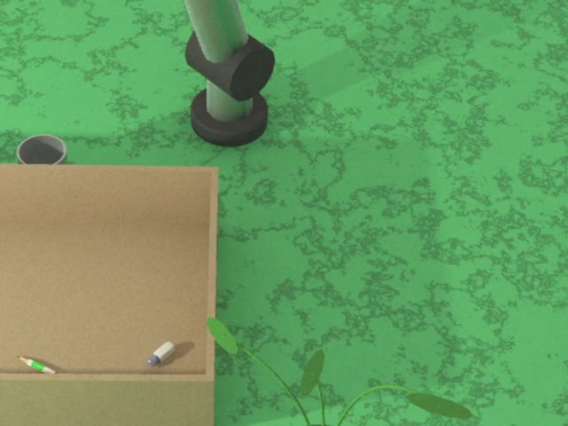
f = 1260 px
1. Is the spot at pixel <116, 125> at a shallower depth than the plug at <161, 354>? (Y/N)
N.
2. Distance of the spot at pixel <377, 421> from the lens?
Approximately 1.76 metres.
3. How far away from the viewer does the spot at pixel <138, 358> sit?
Approximately 1.81 metres.
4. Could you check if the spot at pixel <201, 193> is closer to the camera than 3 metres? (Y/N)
Y.
